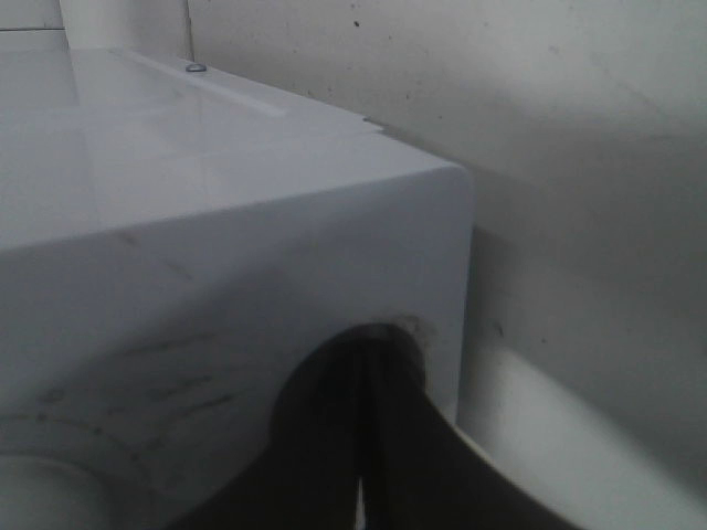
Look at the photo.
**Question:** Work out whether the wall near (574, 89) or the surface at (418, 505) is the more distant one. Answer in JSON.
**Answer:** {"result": "wall near (574, 89)"}

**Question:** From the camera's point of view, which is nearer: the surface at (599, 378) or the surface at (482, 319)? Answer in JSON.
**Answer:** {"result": "surface at (599, 378)"}

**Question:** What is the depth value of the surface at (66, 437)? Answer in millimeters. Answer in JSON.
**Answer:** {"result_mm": 76}

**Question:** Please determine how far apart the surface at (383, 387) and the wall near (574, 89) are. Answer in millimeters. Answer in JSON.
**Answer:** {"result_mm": 64}

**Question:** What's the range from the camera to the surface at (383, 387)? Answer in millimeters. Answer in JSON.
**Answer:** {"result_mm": 95}

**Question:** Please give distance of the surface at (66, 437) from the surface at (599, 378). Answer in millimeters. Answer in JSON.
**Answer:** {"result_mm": 95}

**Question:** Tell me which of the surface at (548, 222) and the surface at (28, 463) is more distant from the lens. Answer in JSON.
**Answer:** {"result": "surface at (548, 222)"}

